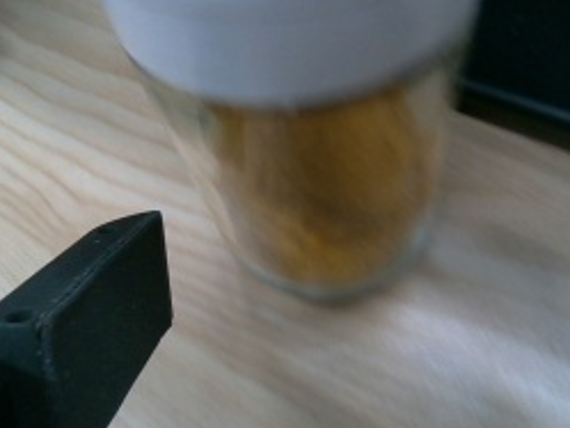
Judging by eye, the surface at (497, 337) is 11 centimeters from the camera.
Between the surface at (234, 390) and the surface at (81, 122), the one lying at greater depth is the surface at (81, 122).
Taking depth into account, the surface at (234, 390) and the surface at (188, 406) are 1 centimeter apart.
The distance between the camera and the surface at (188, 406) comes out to 12 centimeters.
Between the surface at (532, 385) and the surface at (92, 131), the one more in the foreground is the surface at (532, 385).
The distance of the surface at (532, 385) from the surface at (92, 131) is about 14 centimeters.
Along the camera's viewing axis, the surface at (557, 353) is 11 centimeters out.
